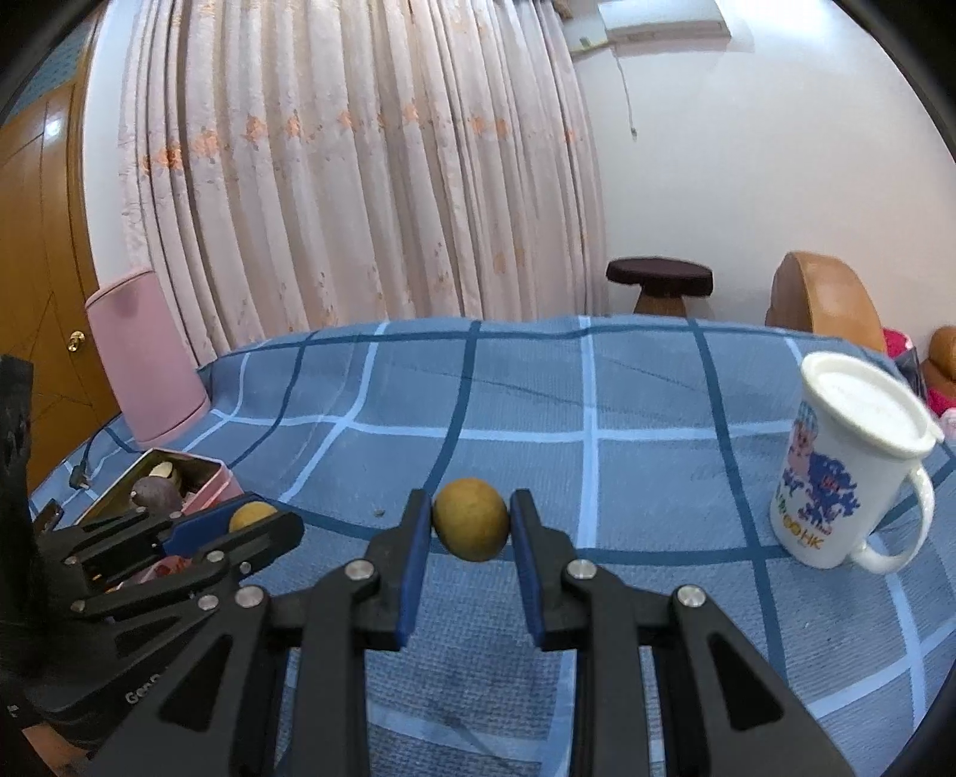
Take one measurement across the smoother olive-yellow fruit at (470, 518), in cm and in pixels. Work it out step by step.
Physical size ≈ 2.8 cm
Opposite edges: (470, 477), (470, 561)
Size in pixels = 561 - 477 = 84 px
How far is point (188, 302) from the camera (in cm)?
78.0
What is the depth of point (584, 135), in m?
1.73
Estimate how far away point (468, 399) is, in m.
0.31
